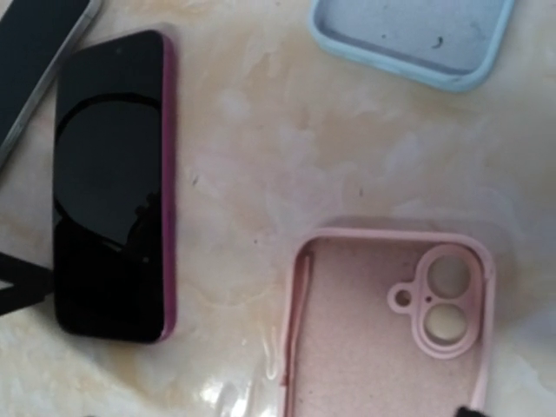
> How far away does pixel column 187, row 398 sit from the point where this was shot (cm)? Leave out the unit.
19.0
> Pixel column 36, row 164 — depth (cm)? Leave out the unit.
23.1
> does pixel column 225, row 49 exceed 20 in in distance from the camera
no
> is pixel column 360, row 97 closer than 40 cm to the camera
yes
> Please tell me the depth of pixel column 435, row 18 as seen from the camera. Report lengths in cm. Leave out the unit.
16.1
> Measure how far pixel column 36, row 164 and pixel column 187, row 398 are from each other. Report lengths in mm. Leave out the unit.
151
